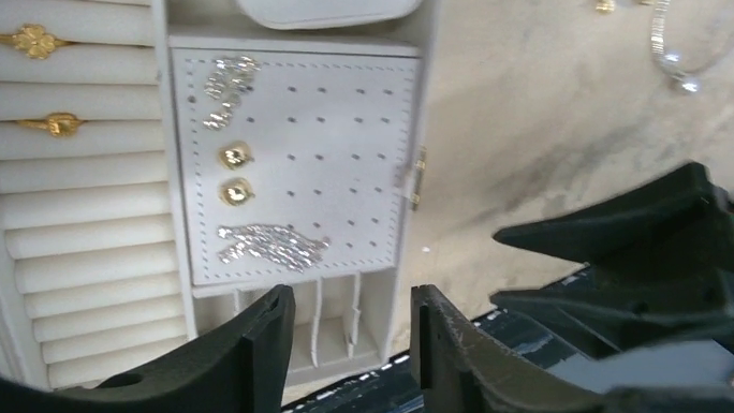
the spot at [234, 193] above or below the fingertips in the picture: above
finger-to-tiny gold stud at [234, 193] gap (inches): 3.0
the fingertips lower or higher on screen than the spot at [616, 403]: higher
